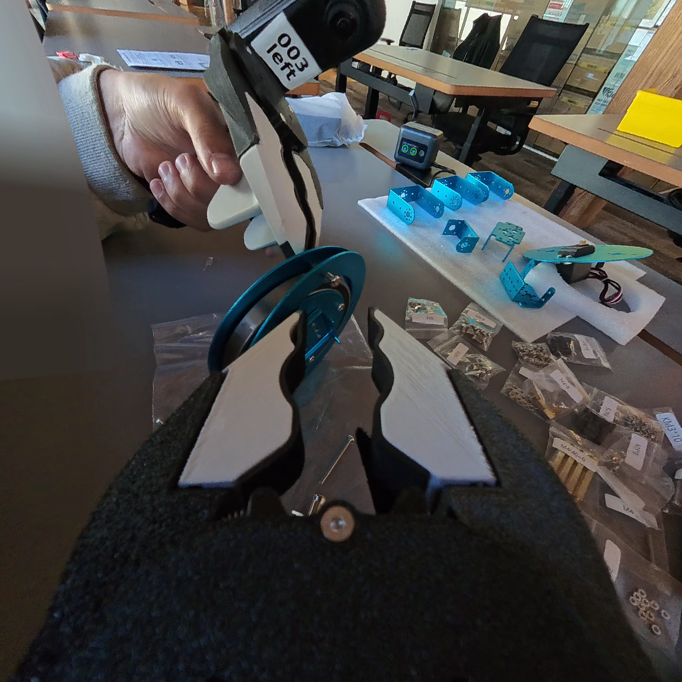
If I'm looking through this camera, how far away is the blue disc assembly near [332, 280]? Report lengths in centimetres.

about 16.1 cm

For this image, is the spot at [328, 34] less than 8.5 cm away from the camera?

no

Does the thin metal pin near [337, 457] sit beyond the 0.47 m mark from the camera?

no

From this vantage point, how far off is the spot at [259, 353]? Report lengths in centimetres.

about 10.1 cm

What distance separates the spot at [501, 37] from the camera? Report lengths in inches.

about 135.9 in

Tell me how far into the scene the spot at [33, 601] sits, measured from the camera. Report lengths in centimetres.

about 13.8 cm

